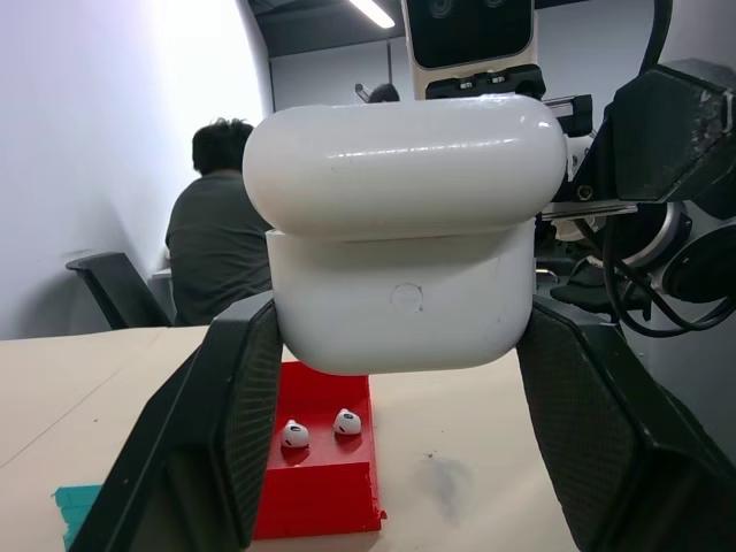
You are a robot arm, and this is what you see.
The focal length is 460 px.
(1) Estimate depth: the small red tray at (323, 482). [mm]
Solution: Roughly 207 mm.
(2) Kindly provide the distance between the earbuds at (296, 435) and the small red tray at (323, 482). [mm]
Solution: Roughly 83 mm.
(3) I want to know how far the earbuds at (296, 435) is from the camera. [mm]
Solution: Roughly 286 mm.
